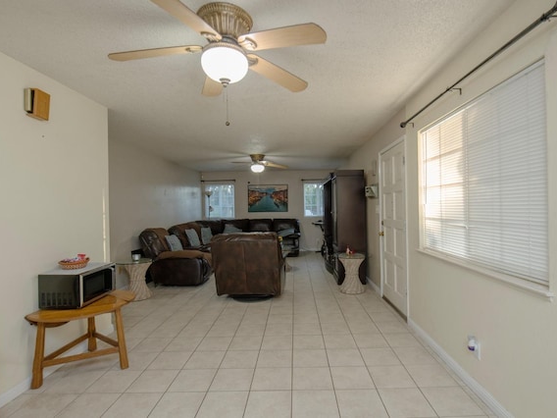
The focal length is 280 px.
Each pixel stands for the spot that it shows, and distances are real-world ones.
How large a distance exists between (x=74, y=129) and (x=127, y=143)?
7.50 feet

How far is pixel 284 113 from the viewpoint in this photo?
11.0 feet

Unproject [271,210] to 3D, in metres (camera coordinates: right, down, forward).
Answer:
(-0.23, 0.04, 8.49)

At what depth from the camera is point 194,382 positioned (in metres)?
2.14

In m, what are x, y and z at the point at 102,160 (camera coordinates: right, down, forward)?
(-1.82, -0.50, 2.90)

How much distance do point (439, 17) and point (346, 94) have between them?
3.83 ft

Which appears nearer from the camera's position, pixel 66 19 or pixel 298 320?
pixel 66 19

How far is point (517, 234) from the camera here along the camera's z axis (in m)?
1.65

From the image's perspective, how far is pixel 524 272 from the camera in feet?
5.24

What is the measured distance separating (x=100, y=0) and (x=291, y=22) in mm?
1036

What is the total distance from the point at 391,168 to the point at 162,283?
4040 millimetres

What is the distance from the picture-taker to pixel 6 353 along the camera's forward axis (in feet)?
6.35

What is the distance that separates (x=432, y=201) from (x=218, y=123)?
8.63 ft

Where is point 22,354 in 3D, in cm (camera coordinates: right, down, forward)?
(-188, 106, 204)

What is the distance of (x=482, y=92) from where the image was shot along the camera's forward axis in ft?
6.14

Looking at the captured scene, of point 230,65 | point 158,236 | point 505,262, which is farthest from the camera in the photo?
point 158,236

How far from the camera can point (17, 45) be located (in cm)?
186

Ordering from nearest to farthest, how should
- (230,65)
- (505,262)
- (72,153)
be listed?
1. (230,65)
2. (505,262)
3. (72,153)

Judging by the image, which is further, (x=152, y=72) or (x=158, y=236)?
(x=158, y=236)

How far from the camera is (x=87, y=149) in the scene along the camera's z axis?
2711 mm

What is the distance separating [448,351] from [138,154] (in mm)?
5216

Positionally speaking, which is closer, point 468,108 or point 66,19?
point 66,19

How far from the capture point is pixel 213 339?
9.36 feet
